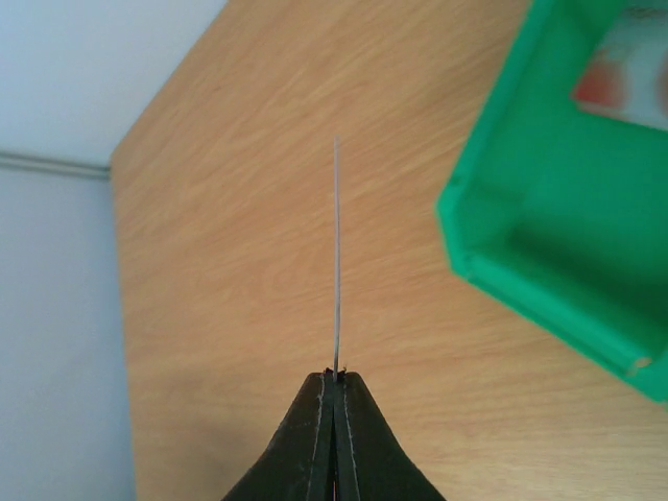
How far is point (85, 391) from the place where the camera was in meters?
0.741

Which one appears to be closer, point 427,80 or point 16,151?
point 427,80

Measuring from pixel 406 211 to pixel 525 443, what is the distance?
0.569 feet

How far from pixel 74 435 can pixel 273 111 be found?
67.6 cm

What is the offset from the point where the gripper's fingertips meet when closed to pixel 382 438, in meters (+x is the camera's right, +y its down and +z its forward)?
(0.007, -0.004, -0.033)

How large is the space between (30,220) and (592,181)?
88.4 cm

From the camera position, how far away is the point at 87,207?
831 mm

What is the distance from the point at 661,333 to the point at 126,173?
788 millimetres

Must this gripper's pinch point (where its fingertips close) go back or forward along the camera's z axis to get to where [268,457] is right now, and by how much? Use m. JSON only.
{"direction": "back", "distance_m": 0.037}

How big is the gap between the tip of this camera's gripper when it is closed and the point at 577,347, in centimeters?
16.5

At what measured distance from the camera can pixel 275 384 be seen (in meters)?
0.428

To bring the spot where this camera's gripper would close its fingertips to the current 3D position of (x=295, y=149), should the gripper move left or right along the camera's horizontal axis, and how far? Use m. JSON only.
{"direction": "left", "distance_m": 0.035}

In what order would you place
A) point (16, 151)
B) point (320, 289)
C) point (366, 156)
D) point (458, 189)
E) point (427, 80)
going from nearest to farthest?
point (458, 189) → point (427, 80) → point (366, 156) → point (320, 289) → point (16, 151)

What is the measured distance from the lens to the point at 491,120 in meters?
0.190

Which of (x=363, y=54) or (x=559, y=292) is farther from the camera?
(x=363, y=54)

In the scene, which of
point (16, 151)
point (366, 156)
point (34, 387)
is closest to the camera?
point (366, 156)

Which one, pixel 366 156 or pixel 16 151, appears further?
pixel 16 151

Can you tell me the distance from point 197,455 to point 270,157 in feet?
1.329

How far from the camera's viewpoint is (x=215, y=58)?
20.63 inches

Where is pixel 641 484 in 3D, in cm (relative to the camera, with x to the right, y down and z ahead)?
(16.0, 12.3, 21.0)

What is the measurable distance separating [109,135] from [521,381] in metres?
0.788

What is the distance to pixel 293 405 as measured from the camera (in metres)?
0.075

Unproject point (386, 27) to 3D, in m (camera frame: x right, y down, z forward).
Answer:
(0.045, -0.178, 0.330)

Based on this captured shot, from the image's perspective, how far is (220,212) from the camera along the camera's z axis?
0.508 metres

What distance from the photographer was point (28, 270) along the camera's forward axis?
734 mm

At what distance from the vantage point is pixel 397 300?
1.050ft

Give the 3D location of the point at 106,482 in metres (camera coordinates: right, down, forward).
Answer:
(-0.403, 0.423, 0.729)
